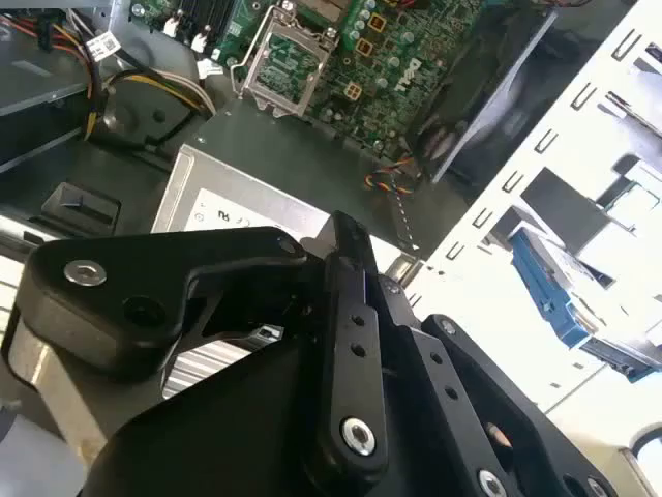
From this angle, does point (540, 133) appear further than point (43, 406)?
Yes

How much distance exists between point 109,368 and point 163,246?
2.9 cm

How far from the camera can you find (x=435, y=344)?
0.316ft

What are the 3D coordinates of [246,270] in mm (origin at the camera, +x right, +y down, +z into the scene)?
(-20, 5, 96)

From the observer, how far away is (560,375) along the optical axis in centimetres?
51.0

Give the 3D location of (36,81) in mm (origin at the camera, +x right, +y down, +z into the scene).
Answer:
(-183, -104, 252)

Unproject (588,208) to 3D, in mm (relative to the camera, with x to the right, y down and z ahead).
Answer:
(165, -25, 260)

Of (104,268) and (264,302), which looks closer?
(104,268)

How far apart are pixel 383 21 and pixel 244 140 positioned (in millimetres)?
144

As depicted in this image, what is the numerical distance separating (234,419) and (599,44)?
193mm

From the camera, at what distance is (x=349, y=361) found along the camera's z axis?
76 millimetres

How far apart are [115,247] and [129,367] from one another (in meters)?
0.026

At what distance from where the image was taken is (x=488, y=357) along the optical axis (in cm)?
10.5

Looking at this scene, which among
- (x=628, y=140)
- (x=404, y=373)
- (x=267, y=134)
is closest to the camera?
(x=404, y=373)

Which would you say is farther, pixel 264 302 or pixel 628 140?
pixel 628 140

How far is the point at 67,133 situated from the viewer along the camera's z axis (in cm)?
29.1

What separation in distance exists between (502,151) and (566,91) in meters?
0.036

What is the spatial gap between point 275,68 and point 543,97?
20.1 cm

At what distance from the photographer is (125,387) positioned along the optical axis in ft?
0.220

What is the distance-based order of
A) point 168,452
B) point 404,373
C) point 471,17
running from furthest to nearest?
1. point 471,17
2. point 404,373
3. point 168,452

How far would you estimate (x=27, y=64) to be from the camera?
0.263 metres

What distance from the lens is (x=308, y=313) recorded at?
0.106 metres

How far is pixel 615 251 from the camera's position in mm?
244
